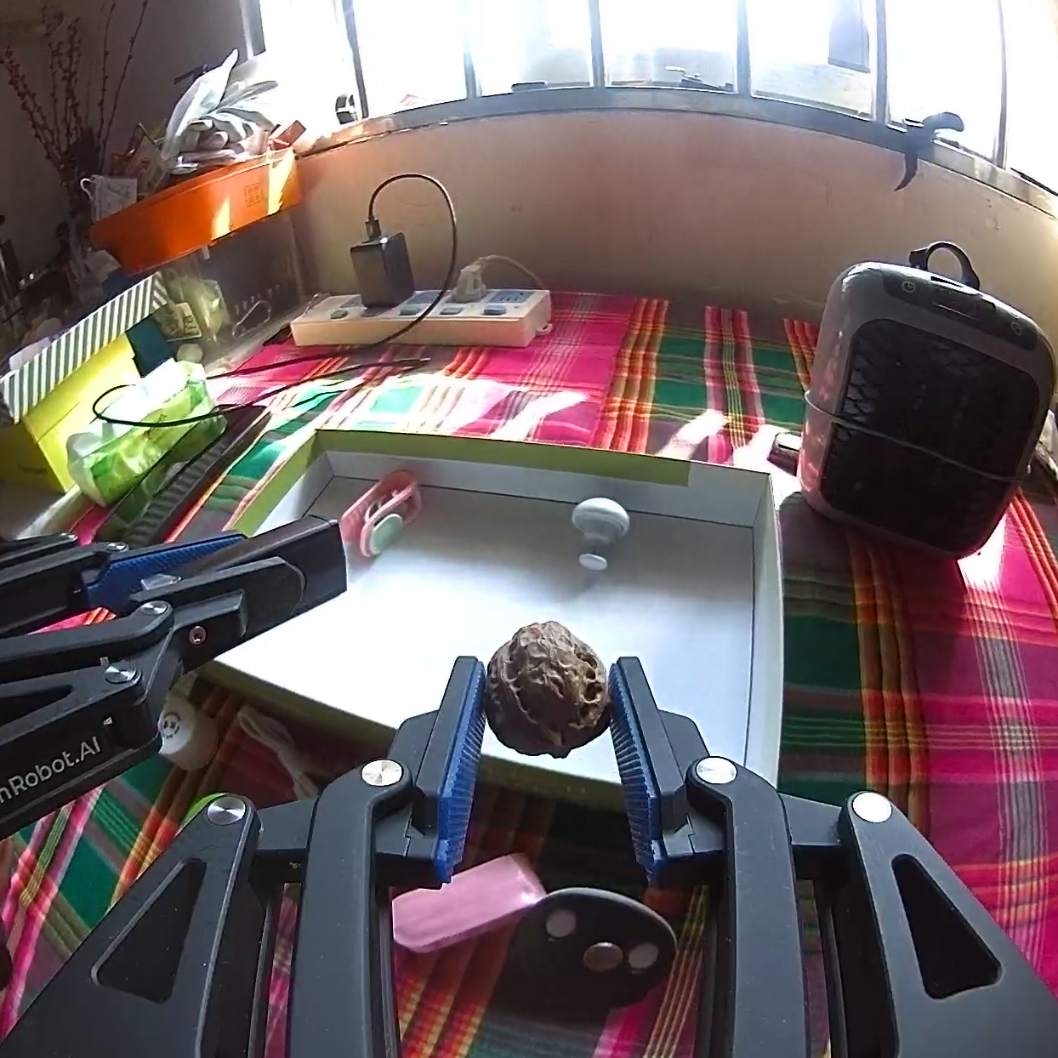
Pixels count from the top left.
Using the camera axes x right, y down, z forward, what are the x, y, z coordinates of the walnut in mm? 1, 29, 105
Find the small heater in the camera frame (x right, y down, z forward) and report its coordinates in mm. 161, -66, 166
